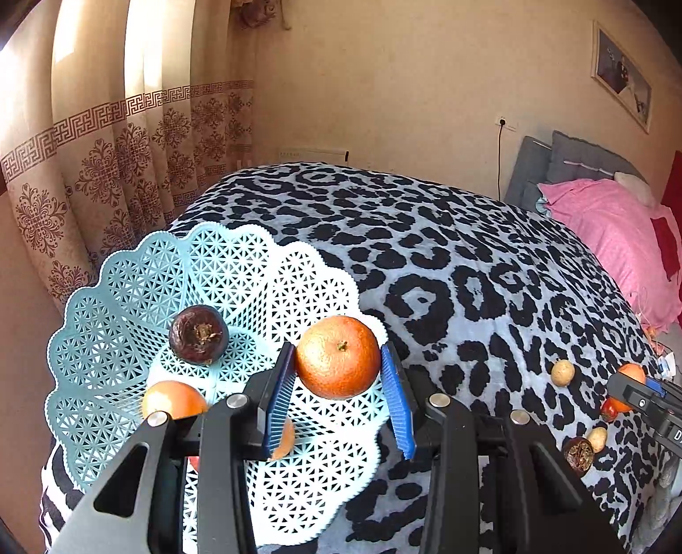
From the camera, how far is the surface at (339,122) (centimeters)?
Roughly 138.4 cm.
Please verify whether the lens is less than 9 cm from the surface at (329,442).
No
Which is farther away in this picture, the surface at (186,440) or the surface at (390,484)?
The surface at (390,484) is further.
